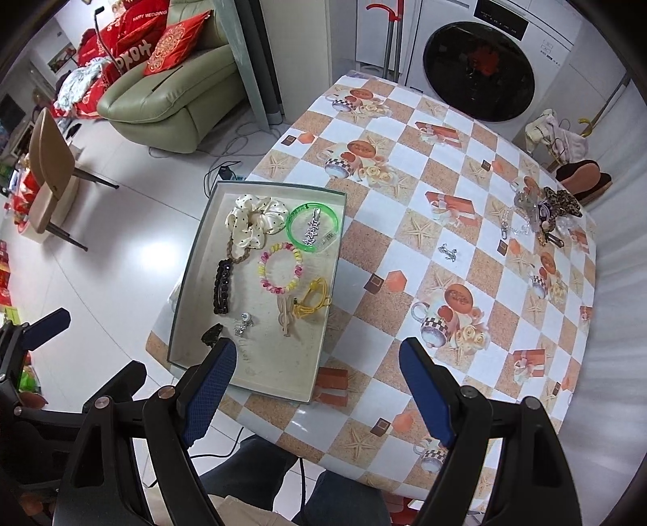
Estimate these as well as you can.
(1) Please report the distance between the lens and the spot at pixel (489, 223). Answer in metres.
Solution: 0.356 metres
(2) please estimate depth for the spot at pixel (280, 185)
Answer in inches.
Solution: 14.1 inches
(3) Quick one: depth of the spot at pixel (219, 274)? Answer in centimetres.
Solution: 34.5 centimetres
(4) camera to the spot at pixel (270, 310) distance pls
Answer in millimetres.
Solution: 339 millimetres
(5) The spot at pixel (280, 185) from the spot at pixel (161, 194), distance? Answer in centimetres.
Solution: 110.1 centimetres
